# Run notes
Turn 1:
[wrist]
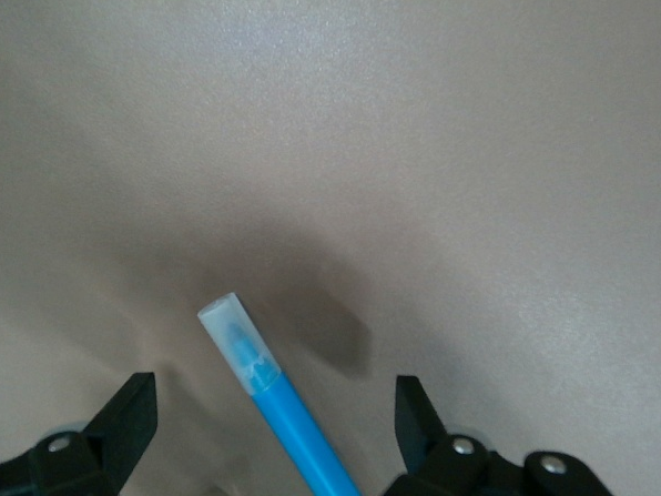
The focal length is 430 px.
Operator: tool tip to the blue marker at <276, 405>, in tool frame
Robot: 1 millimetre to the left; 5 millimetres down; 5 millimetres back
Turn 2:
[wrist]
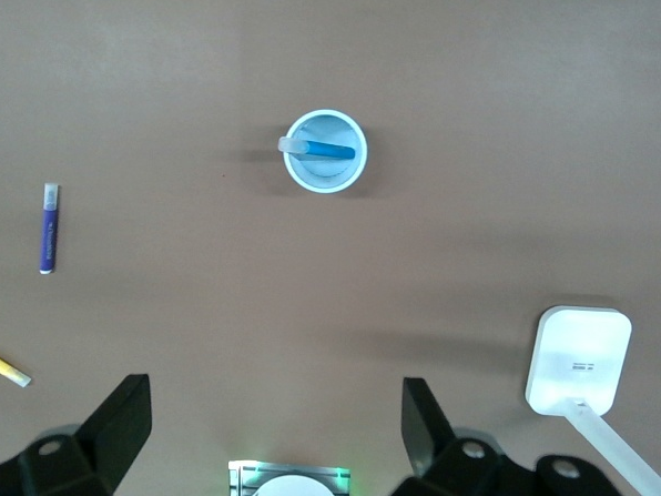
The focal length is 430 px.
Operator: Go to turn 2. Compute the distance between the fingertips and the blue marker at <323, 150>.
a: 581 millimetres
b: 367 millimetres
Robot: b
